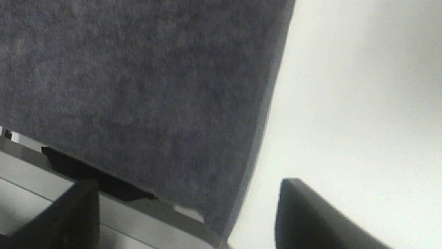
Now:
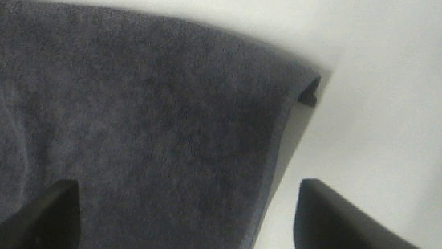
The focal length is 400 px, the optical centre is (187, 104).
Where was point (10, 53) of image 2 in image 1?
out of view
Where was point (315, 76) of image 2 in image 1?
out of view
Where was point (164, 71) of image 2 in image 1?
out of view
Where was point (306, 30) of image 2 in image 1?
out of view
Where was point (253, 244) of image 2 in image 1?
out of view
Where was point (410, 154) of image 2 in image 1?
out of view
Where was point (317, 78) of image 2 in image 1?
out of view
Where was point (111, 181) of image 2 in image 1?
out of view
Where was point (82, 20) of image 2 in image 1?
out of view
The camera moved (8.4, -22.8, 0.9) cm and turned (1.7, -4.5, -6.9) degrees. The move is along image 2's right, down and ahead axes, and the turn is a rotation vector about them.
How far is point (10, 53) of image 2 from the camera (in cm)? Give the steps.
Same point in image 1: out of view, so can't triangulate
Depth by eye ≈ 26.6 cm
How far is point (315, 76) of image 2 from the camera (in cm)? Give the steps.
Same point in image 1: out of view, so can't triangulate
Depth by eye ≈ 20.0 cm
